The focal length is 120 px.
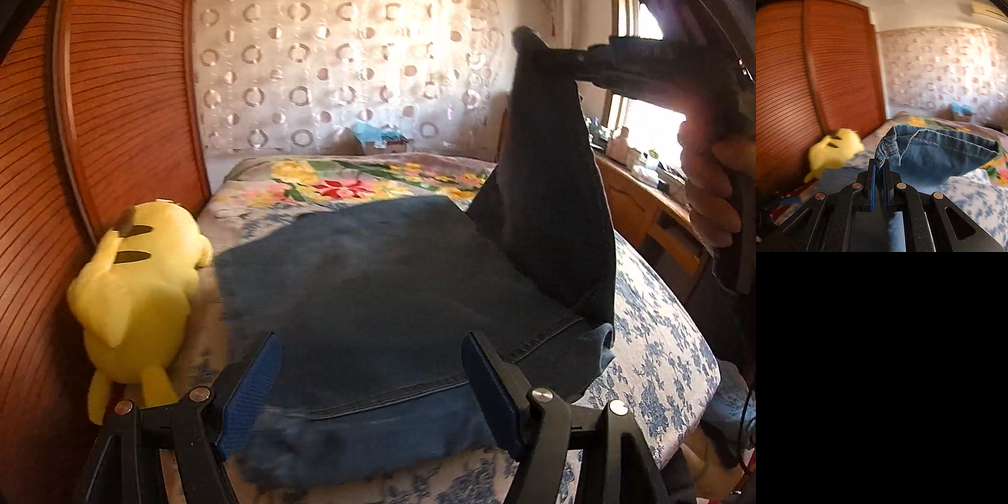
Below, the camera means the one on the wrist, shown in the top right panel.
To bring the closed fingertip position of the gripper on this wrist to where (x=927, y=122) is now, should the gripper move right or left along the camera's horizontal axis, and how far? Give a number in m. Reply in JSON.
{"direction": "right", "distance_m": 0.481}

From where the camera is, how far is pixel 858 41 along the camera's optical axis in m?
0.965

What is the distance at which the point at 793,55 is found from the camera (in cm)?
54.8

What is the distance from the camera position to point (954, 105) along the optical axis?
169.4 cm

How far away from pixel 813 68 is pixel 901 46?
5.293 ft

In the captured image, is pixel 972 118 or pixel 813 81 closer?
pixel 813 81

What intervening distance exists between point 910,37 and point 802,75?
174.1cm

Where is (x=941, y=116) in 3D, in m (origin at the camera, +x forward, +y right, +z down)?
(1.916, 0.986, -0.167)

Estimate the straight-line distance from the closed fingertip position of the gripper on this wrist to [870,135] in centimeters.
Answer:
94.4

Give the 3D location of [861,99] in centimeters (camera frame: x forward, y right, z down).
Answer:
(115.8, -19.4, -24.8)

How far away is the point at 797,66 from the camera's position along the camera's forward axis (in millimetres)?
598

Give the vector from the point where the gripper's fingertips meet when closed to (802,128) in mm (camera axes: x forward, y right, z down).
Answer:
(589, -525, -36)

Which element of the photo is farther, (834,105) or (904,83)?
(904,83)

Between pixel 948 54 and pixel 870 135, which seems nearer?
pixel 870 135

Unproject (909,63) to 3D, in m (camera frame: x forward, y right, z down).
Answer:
(1.835, 0.457, -1.037)

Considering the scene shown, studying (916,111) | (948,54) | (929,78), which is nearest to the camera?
(948,54)

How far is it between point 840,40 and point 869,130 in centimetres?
94.5

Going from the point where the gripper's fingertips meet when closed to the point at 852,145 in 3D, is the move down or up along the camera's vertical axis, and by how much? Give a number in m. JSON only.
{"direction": "down", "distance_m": 0.085}

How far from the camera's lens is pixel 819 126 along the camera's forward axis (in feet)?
2.696

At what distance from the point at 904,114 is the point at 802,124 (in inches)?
44.36

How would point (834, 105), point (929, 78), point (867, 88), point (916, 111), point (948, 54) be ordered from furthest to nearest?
point (916, 111)
point (929, 78)
point (948, 54)
point (867, 88)
point (834, 105)

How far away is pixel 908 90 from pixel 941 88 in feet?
1.927

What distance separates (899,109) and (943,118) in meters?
0.847

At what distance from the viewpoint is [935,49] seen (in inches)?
59.10

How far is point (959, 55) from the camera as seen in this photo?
133.7 centimetres

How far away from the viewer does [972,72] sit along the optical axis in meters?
1.341

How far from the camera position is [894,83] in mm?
2178
